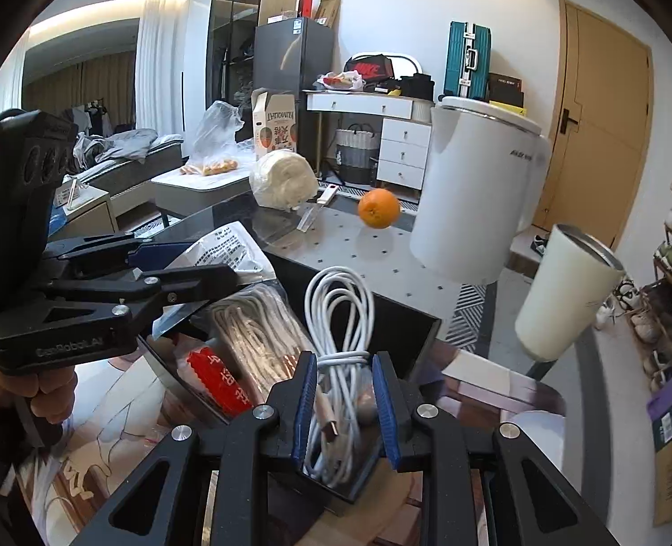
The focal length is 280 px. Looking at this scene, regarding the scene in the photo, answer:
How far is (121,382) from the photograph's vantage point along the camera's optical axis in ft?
0.56

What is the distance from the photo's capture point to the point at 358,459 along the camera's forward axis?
102mm

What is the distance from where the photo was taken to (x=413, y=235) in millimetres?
383

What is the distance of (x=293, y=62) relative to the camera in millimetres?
1687

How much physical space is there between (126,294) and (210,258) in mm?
72

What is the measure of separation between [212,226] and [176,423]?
1.107 ft

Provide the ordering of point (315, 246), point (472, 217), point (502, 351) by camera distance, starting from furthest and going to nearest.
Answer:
point (315, 246), point (472, 217), point (502, 351)

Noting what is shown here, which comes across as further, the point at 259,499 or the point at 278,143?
the point at 278,143

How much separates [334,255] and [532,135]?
0.29 m

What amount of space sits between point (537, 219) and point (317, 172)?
195.9 centimetres

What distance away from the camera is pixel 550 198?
166.4 centimetres

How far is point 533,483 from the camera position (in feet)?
0.14

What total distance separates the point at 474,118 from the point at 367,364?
0.27 meters

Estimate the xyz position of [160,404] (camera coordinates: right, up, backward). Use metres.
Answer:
(-0.139, -0.099, -0.164)

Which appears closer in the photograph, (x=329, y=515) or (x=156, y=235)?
(x=329, y=515)

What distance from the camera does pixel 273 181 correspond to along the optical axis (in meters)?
0.45

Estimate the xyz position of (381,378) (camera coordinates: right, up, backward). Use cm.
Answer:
(1.7, -4.0, -9.8)

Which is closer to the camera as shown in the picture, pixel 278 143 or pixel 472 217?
pixel 472 217

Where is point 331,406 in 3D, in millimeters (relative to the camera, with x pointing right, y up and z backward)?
(-2, -63, -120)

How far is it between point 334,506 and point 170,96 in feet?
12.80

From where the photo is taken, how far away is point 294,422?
0.245ft

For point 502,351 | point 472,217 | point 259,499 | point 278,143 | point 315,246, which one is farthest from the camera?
point 278,143

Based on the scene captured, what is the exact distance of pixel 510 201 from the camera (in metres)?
0.27
